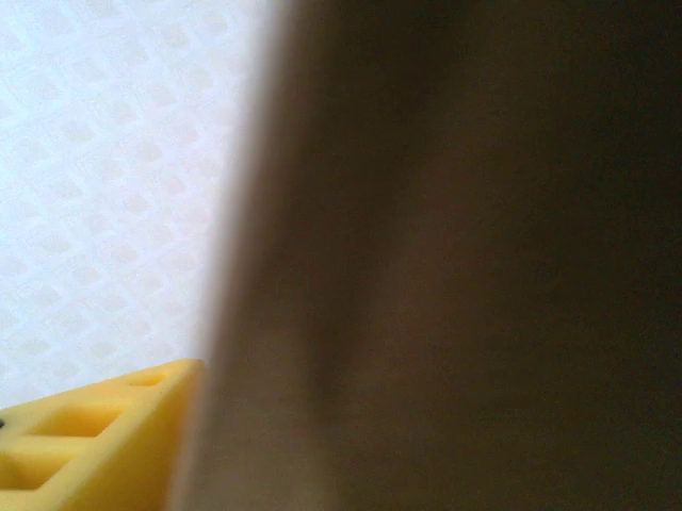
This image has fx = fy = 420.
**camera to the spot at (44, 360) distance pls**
497 millimeters.

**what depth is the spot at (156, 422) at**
69 millimeters.

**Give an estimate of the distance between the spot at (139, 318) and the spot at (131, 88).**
279 millimeters.

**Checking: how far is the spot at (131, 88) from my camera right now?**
449 millimeters.

